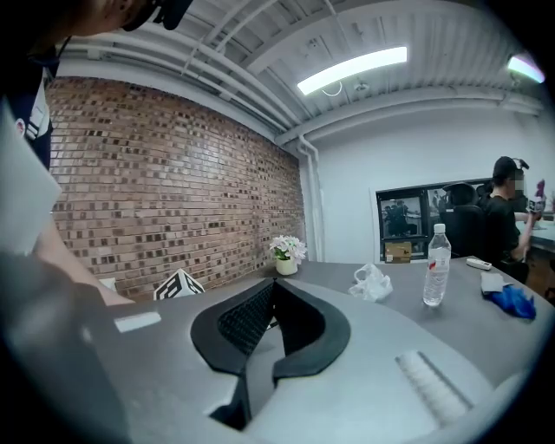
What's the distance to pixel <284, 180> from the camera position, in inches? 86.8
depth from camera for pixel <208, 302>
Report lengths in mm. 61
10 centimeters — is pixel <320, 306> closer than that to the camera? Yep.
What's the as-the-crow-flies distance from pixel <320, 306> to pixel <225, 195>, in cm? 137.0
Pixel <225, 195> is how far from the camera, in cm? 129.2
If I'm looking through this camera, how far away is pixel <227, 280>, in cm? 119.9
